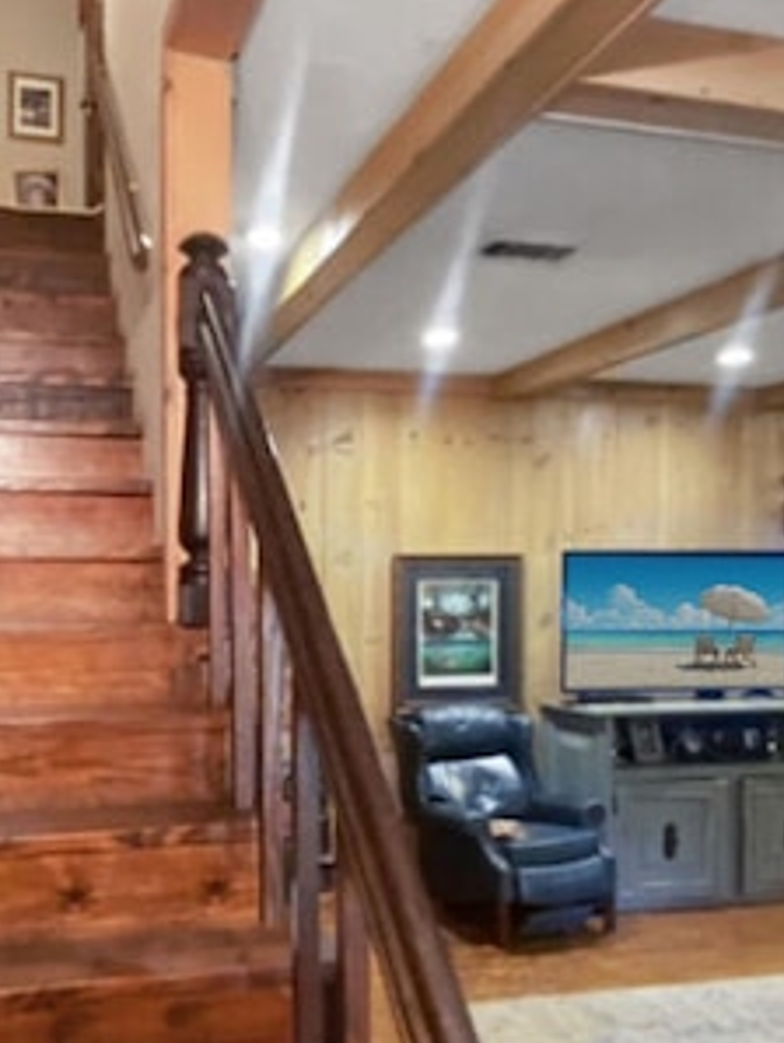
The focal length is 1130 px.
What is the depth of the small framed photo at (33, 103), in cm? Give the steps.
Edge pixels: (36, 73), (36, 141)
Physical size ≈ 36.4 cm
Apparent size = 141 - 73 = 68 px
Distance = focal length × physical size / apparent size = 1130 × 36.4 / 68 = 604.9 cm
